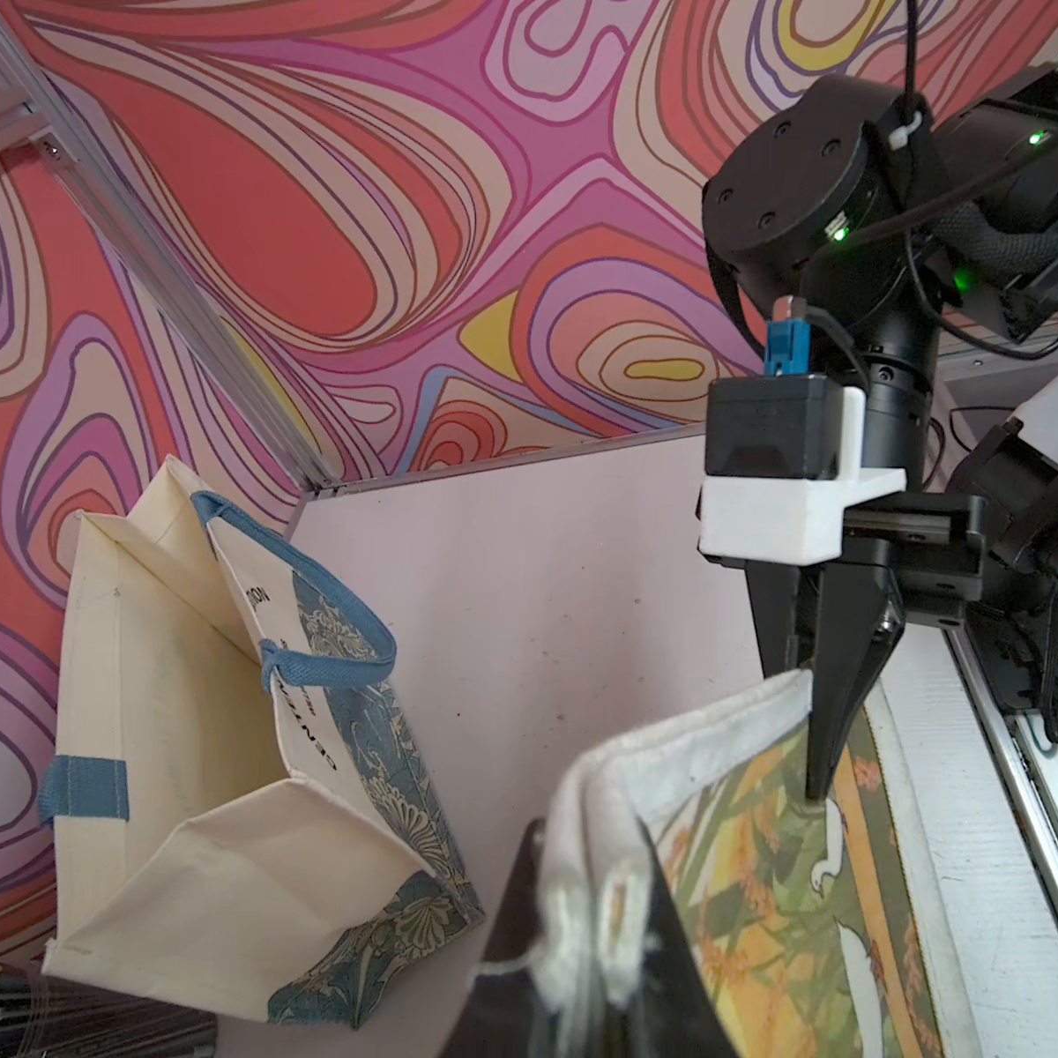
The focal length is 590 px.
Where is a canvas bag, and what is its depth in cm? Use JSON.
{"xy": [260, 868], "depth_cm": 29.9}
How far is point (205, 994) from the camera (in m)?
0.302
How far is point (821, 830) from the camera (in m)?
0.208
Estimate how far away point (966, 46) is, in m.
0.485
